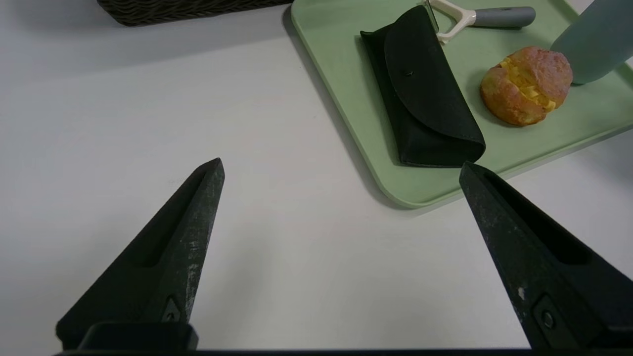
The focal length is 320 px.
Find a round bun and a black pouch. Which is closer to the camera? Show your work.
Round bun: pixel (526, 83), depth ≈ 30.0 cm
Black pouch: pixel (438, 135), depth ≈ 27.0 cm
Depths: 27.0 < 30.0
Answer: black pouch
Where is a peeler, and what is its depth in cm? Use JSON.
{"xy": [517, 16], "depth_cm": 38.3}
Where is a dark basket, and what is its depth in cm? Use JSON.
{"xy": [139, 15], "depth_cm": 29.6}
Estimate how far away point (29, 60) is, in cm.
27.7
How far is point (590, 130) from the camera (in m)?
0.35
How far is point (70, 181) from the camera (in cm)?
23.8
